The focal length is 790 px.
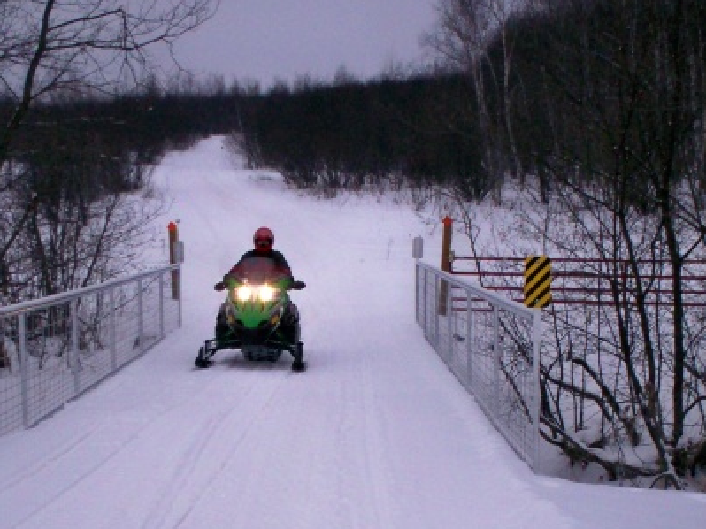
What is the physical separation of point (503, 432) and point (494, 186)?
24617 mm

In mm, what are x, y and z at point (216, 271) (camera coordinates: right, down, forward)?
(-4085, 214, 23395)

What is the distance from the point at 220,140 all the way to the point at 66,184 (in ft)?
165

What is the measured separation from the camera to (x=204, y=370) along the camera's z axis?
9.83 metres

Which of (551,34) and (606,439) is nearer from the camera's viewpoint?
(606,439)

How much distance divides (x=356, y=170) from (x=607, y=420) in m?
30.8

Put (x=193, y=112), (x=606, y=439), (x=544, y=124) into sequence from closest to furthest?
1. (x=606, y=439)
2. (x=544, y=124)
3. (x=193, y=112)

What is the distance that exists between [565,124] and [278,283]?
453cm

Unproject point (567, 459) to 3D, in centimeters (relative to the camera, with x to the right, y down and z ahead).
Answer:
(263, 240, 989)

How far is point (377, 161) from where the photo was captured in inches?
1600

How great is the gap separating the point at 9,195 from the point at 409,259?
45.6 feet

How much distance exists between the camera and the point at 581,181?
10262mm

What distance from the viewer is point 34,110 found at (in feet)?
35.7

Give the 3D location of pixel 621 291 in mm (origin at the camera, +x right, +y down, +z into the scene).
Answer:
(3093, 308, 9318)

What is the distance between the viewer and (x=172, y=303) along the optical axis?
14420 millimetres

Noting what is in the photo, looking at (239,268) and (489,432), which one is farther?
(239,268)

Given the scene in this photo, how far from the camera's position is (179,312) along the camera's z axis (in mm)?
14195

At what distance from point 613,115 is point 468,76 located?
27091mm

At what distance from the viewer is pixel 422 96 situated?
4362cm

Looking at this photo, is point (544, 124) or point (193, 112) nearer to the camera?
point (544, 124)

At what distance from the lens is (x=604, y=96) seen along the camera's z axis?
365 inches

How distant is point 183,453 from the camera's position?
597cm

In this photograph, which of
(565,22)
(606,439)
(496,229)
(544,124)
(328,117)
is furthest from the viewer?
(328,117)
